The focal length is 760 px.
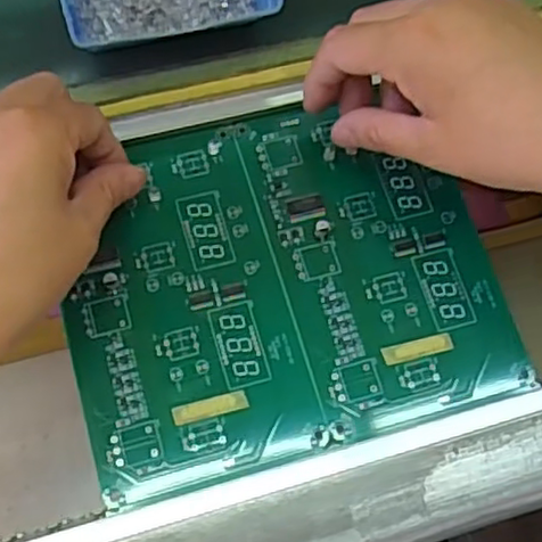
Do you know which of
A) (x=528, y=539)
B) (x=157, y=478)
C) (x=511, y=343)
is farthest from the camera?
(x=528, y=539)

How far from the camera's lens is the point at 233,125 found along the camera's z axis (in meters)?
0.397

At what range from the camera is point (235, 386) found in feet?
1.122

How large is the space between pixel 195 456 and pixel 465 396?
0.413 ft

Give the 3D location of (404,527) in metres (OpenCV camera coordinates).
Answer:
(0.056, 0.108, 0.313)

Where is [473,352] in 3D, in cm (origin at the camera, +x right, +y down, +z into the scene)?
(9.6, 3.9, 35.5)

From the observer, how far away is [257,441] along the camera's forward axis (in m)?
0.333

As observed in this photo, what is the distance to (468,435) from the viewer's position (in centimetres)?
33.0

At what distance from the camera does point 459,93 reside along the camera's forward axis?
305mm

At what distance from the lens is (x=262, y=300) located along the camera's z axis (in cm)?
35.8

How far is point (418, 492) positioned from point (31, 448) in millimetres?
227

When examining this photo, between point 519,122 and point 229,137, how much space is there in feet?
0.500

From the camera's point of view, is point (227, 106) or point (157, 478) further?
point (227, 106)

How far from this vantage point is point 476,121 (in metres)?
0.307

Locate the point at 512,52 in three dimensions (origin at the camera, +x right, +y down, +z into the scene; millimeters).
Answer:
(95, -85, 298)

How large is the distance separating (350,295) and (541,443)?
0.356ft

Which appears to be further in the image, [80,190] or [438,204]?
[438,204]

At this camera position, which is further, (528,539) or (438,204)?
(528,539)

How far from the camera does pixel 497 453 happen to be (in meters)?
0.327

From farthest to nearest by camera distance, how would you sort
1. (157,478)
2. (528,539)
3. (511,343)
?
(528,539) → (511,343) → (157,478)

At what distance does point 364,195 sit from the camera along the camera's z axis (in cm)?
38.4

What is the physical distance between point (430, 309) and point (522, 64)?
4.76 inches

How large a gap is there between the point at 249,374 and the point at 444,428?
0.298ft
